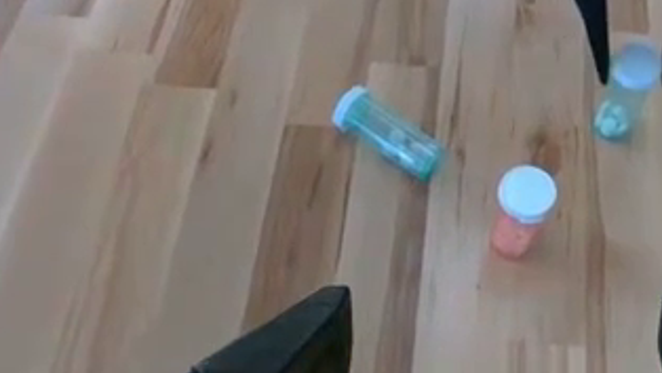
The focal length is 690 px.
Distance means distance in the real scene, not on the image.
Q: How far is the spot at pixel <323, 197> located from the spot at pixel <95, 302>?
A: Around 5.0 inches.
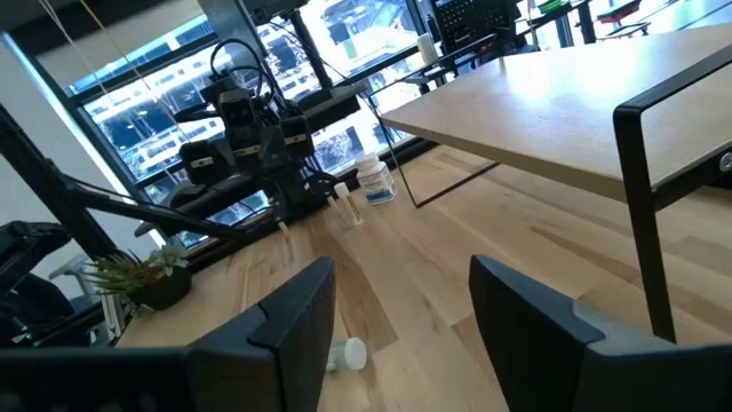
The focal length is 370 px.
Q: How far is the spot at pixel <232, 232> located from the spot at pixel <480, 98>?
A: Around 21.5 inches.
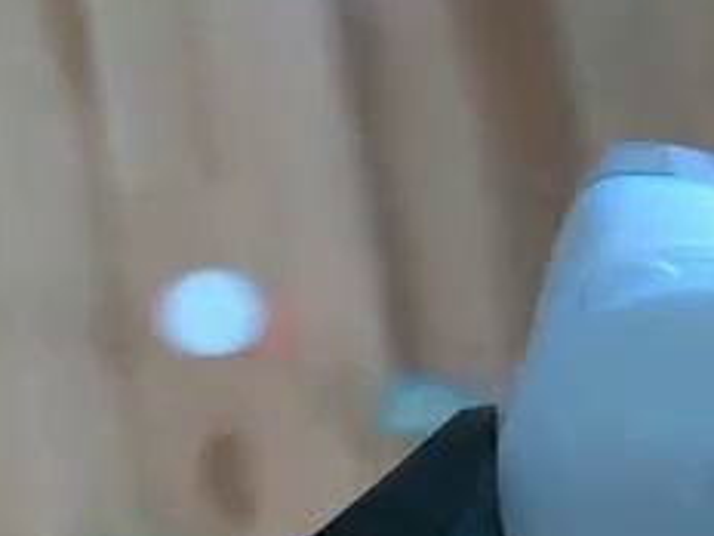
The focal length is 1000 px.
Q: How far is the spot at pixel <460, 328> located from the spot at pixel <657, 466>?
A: Around 11.4 inches.
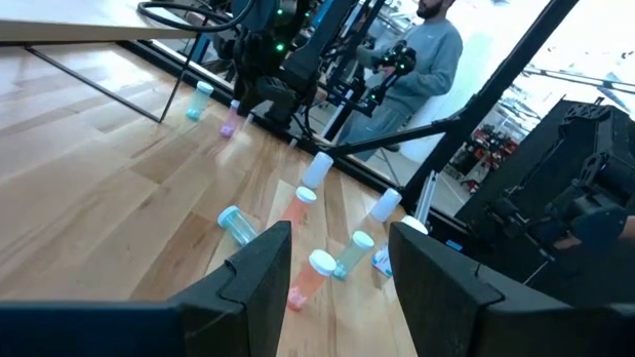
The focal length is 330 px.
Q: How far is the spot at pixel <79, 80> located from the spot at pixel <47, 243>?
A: Around 12.6 inches.
